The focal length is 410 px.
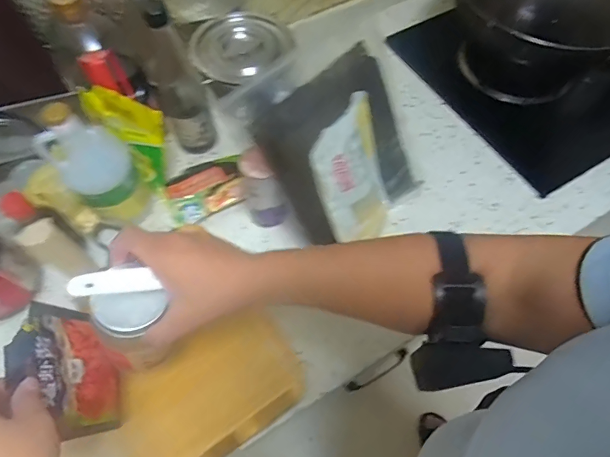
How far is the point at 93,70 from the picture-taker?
0.556 meters

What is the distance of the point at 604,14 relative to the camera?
0.860 meters

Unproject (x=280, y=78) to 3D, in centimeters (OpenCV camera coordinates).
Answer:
(-4.1, -24.8, 68.0)

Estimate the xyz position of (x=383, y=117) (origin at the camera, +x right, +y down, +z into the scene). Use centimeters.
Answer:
(11.1, -15.6, 58.0)

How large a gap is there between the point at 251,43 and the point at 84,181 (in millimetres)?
355

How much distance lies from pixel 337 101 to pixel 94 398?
1.444 feet

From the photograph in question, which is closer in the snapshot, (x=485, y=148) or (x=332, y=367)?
(x=332, y=367)

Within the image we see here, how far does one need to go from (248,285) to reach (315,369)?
0.288 m

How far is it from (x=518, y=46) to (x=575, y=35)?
1.006 ft

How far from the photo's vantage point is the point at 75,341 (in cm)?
40.4

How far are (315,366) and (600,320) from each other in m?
0.386

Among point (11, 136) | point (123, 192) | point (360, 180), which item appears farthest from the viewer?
point (11, 136)

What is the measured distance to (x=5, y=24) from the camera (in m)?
0.550

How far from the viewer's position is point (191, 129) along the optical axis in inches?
26.13

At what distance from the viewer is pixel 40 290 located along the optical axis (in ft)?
1.914

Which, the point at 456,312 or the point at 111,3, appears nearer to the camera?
the point at 456,312

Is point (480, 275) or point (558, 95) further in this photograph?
point (558, 95)

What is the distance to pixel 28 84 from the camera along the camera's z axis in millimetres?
587

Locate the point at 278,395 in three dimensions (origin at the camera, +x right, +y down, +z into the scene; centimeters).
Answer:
(-3.1, 20.2, 49.7)

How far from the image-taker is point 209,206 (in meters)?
0.644

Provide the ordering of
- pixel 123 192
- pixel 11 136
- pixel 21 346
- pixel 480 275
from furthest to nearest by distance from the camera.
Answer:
pixel 11 136 → pixel 123 192 → pixel 21 346 → pixel 480 275

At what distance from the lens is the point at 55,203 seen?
605 mm

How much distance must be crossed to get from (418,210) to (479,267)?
0.375 m
